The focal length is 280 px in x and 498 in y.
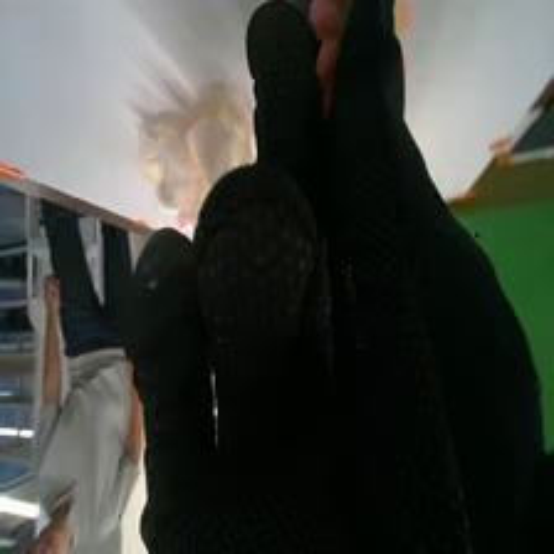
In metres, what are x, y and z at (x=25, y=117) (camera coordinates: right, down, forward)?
(-0.124, -0.043, 0.136)

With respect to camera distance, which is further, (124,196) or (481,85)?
(124,196)

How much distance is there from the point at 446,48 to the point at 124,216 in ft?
0.815

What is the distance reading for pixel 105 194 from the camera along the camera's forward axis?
21.1 cm

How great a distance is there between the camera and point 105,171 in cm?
18.4

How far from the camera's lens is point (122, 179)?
19.3cm

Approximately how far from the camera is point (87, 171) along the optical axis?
18.2 cm

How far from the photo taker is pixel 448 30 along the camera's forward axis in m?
0.109

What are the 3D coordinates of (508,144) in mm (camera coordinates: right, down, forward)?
(154, -49, 186)

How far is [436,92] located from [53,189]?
0.811 feet

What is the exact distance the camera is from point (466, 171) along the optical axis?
21.9cm

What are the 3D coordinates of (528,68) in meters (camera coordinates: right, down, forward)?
(0.115, -0.054, 0.128)

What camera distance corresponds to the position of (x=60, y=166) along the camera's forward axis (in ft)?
0.571

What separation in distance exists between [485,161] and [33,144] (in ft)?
0.964

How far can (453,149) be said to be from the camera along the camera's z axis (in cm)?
18.7

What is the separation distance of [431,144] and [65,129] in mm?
215

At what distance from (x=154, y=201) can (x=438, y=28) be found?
20.6cm

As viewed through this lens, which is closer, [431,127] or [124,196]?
[431,127]

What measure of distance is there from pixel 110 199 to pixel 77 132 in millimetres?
74

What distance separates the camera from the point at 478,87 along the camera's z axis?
137 millimetres
